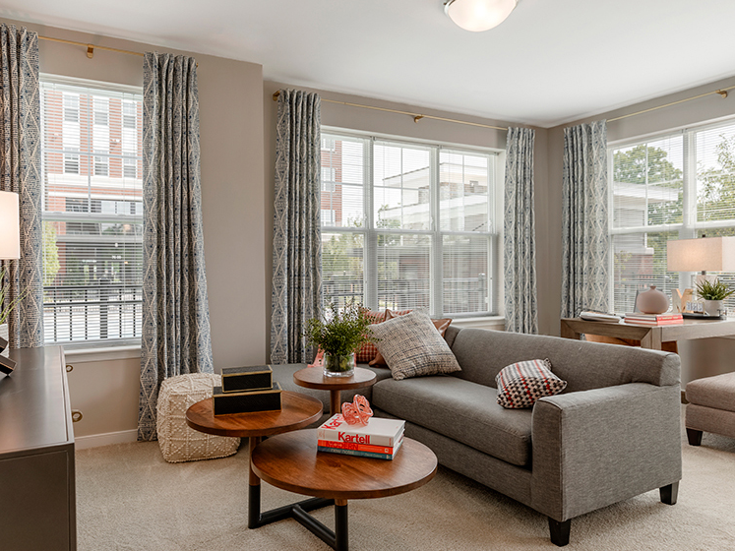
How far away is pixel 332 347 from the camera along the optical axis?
2.53 metres

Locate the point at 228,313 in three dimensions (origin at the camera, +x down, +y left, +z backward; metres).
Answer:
(0.27, 0.99, -3.63)

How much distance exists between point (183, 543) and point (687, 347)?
13.9 feet

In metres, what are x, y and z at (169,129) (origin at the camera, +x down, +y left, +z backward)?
(-0.95, 1.29, -3.29)

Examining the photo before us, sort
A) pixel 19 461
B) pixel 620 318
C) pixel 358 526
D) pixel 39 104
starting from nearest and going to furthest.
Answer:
pixel 19 461 → pixel 358 526 → pixel 39 104 → pixel 620 318

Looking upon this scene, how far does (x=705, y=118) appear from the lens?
4438 mm

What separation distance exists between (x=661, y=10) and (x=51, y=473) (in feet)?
12.1

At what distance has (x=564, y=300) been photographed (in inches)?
211

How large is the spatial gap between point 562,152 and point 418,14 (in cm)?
297

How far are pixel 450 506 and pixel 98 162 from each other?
9.67ft

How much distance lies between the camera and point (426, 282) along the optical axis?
4991mm

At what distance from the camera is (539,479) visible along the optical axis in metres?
2.18

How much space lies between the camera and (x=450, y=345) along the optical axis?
3708mm

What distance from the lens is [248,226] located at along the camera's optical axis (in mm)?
3681

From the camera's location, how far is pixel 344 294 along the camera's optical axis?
449 cm

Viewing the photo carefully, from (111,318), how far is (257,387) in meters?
1.74

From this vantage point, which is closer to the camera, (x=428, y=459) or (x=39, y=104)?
(x=428, y=459)

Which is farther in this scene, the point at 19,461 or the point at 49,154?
the point at 49,154

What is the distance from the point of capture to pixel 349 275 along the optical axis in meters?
4.52

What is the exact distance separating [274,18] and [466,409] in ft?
8.07

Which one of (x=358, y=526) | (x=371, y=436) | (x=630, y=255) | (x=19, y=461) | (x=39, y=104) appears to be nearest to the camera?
(x=19, y=461)

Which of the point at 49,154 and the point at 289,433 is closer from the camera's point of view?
the point at 289,433

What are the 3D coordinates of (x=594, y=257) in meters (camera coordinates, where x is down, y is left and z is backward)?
(-0.17, -2.15, -5.13)
